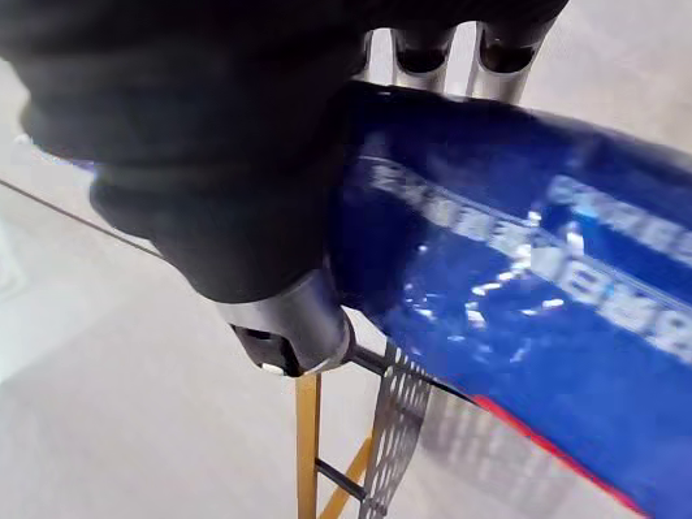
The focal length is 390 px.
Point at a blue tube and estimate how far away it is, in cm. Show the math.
Position in the image: (532, 285)
Endpoints: (542, 445), (596, 126)
Span in the image = sqrt((596 - 542)^2 + (445 - 126)^2) = 324 px
Physical span ≈ 6.0 cm
Distance from the camera = focal length * physical span / span in the image = 390 * 6.0 / 324 = 7.2 cm
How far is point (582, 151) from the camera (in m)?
0.068
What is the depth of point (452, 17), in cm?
7.8
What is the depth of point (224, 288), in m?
0.071
